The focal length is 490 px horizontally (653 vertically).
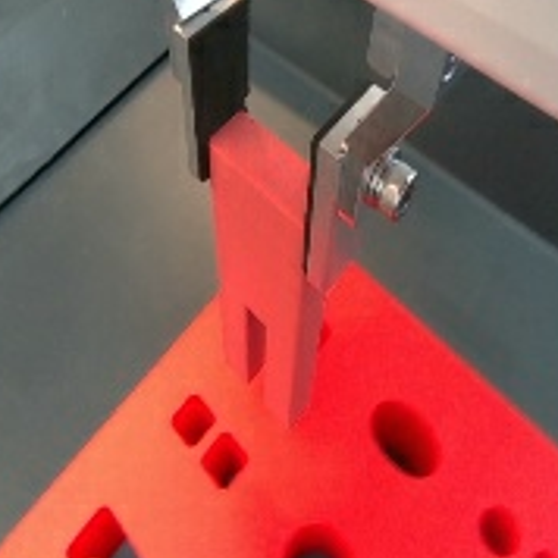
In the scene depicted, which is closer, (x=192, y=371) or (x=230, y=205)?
(x=230, y=205)

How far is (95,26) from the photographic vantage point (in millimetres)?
428

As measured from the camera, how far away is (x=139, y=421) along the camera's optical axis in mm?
258

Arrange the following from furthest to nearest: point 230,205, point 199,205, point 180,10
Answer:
1. point 199,205
2. point 230,205
3. point 180,10

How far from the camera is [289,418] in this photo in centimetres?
20.5

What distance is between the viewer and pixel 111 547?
0.26 m

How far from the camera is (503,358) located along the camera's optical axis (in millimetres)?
325

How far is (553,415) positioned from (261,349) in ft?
0.67

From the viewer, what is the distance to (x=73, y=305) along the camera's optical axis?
35.0cm

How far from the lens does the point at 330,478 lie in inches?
9.63

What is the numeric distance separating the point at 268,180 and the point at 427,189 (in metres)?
0.28

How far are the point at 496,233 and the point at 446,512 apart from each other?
188 mm

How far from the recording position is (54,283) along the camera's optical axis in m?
0.36

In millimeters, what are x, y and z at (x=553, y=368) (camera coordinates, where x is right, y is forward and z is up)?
(175, 322, -43)

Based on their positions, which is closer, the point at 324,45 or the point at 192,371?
the point at 192,371

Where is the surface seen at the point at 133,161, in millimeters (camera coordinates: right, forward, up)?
(-124, 409, 75)

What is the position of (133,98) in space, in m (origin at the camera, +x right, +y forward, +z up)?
(-0.133, 0.442, 0.123)

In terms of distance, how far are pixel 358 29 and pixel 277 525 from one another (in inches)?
11.05

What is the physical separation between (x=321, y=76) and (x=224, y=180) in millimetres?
310

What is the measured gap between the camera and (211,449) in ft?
0.84

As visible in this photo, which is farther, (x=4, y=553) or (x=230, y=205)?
(x=4, y=553)

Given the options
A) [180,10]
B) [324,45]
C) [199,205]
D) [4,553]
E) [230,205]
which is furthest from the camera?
[324,45]

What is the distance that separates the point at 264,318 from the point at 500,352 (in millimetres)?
215
